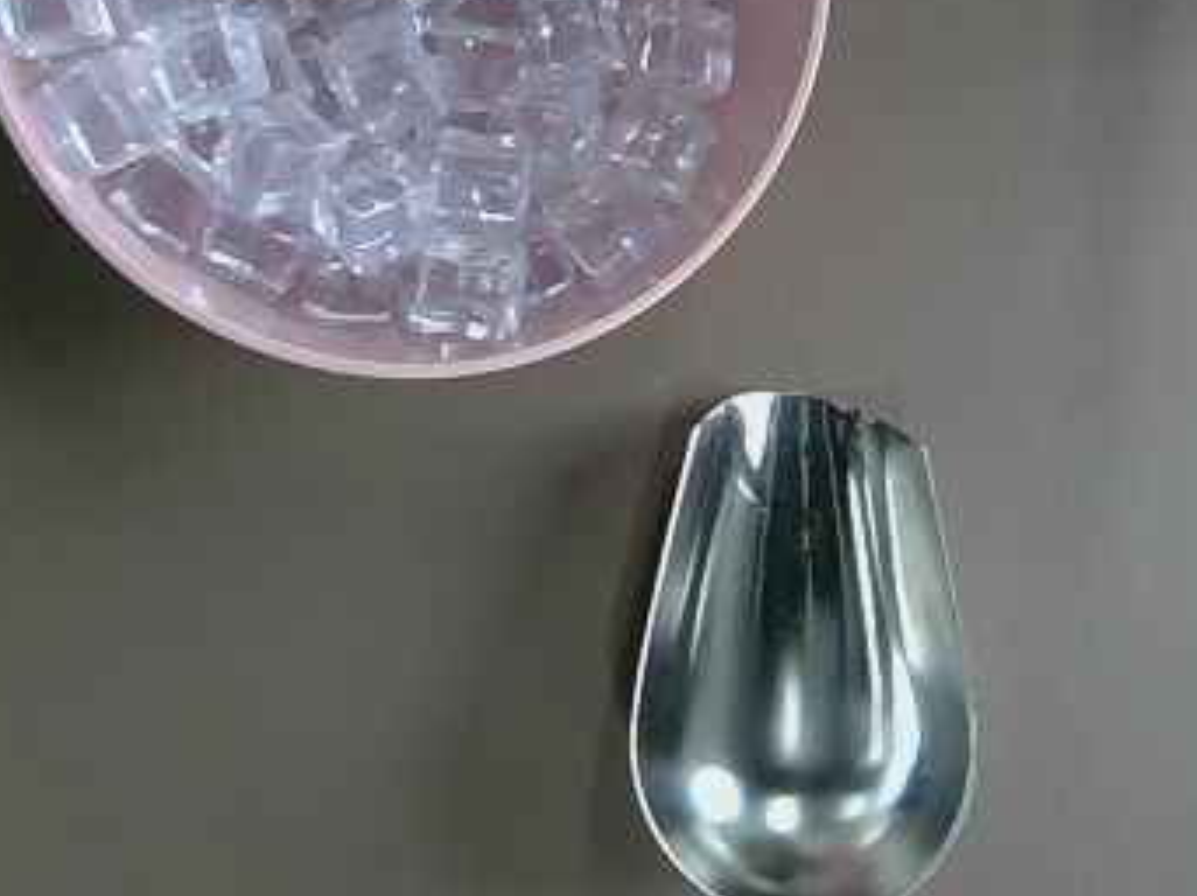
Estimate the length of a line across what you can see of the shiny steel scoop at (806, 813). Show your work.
Real size ≈ 9.0 cm
Opposite edges: (645, 813), (964, 813)
Size in pixels = 964 - 645 = 319 px
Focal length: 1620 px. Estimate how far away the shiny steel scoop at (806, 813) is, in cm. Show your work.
Distance = focal length × real size / size in pixels = 1620 × 9.0 / 319 = 45.7 cm
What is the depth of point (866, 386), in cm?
48.9
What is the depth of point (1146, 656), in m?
0.503
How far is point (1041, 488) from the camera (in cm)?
49.8
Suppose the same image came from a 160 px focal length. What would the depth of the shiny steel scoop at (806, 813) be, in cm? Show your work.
Distance = focal length × real size / size in pixels = 160 × 9.0 / 319 = 4.5 cm
